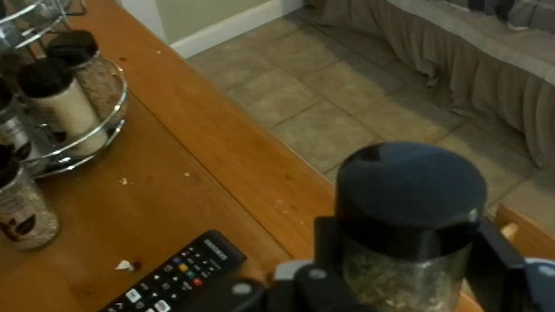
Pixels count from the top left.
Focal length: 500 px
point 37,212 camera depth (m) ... 0.43
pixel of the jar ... 406,279
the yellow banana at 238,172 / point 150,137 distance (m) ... yellow banana not found
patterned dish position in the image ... patterned dish not found
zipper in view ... no
